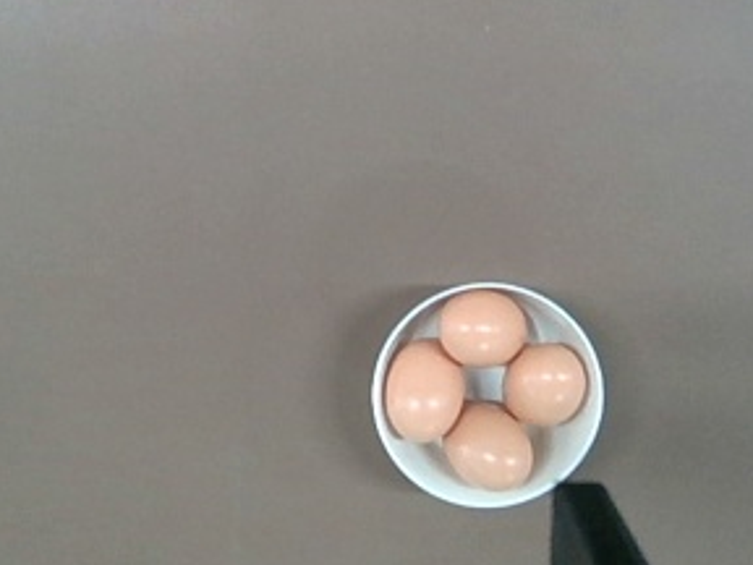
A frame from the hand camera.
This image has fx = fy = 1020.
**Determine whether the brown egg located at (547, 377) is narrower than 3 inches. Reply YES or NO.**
YES

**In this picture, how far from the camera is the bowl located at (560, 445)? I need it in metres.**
The camera is 0.525 metres from the bowl located at (560, 445).

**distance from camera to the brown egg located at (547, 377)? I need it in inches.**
I'd estimate 20.3 inches.

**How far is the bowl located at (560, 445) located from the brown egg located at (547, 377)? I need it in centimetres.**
~3.9 centimetres

